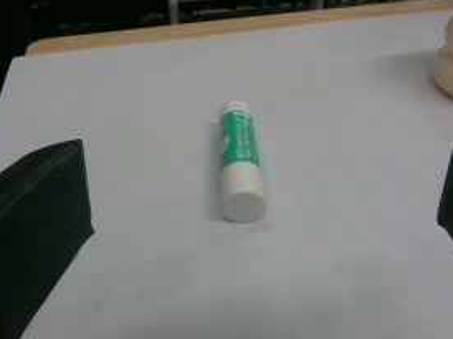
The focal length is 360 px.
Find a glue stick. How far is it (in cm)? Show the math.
Location: (243, 200)
Edge pixels: (221, 163), (258, 159)
Span in the image = sqrt((258 - 221)**2 + (163 - 159)**2) = 37 px
Real span ~ 2.2 cm
Distance = focal length * real span / span in the image = 360 * 2.2 / 37 = 21.4 cm
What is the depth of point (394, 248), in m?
0.199
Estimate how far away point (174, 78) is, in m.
0.348
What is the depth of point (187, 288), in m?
0.180
